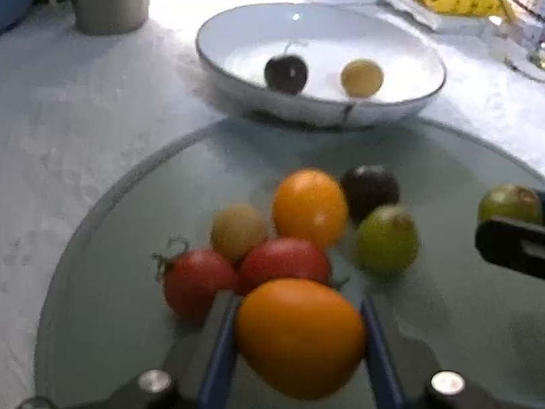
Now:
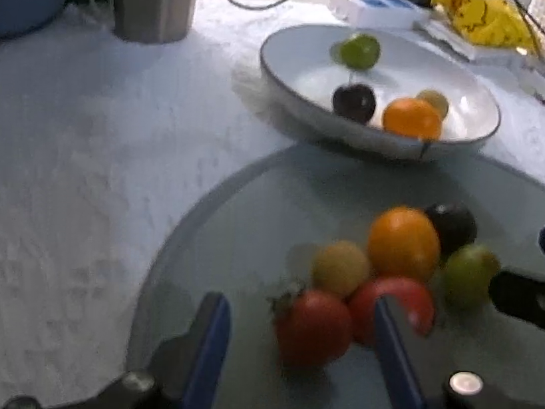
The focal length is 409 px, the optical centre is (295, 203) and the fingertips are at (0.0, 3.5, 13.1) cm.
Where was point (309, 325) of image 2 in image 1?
[193, 281]
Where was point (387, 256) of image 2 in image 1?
[288, 218]
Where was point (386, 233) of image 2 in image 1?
[288, 195]
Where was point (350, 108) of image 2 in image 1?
[282, 80]
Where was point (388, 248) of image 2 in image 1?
[290, 210]
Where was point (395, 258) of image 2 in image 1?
[295, 220]
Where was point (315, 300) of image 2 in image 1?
[200, 258]
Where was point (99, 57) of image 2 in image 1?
[57, 51]
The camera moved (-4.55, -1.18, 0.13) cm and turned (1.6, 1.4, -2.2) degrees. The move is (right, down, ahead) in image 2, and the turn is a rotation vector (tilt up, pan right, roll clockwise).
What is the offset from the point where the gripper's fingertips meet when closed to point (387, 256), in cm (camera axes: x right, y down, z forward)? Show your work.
In image 1: (288, 218)
Lens distortion: small
Without the rotation = (288, 218) rotated by (-1.6, -1.4, 2.2) degrees = (277, 229)
Parallax in x = 277 − 387 = -110 px
Pixels from centre = 277 − 295 = -18 px
Depth = (focal length × move right − pixels from centre × move ahead) / parallax = (409 × (-4.55) − (-18) × 0.13) / (-110) = (-1860.95 − (-2.34)) / (-110) = -1858.61 / (-110) = 16.9 cm
Right of the camera = (x − centre x) × depth / focal length = (387 − 295) × 16.9 / 409 = 3.8 cm
Down from the camera = (y − centre y) × depth / focal length = (256 − 203) × 16.9 / 409 = 2.2 cm
From the fingertips = (right, down, depth) − fingertips = (3.8, 2.2, 16.9) − (0.0, 3.5, 13.1) = (3.8, -1.3, 3.8) cm
Between the fingers? no
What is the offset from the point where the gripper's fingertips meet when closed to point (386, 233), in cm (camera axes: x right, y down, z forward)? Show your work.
In image 1: (288, 195)
Lens distortion: small
Without the rotation = (288, 195) rotated by (-1.6, -1.4, 2.2) degrees = (278, 206)
Parallax in x = 278 − 386 = -108 px
Pixels from centre = 278 − 295 = -17 px
Depth = (focal length × move right − pixels from centre × move ahead) / parallax = (409 × (-4.55) − (-17) × 0.13) / (-108) = (-1860.95 − (-2.21)) / (-108) = -1858.74 / (-108) = 17.2 cm
Right of the camera = (x − centre x) × depth / focal length = (386 − 295) × 17.2 / 409 = 3.8 cm
Down from the camera = (y − centre y) × depth / focal length = (233 − 203) × 17.2 / 409 = 1.3 cm
From the fingertips = (right, down, depth) − fingertips = (3.8, 1.3, 17.2) − (0.0, 3.5, 13.1) = (3.8, -2.2, 4.1) cm
Between the fingers? no
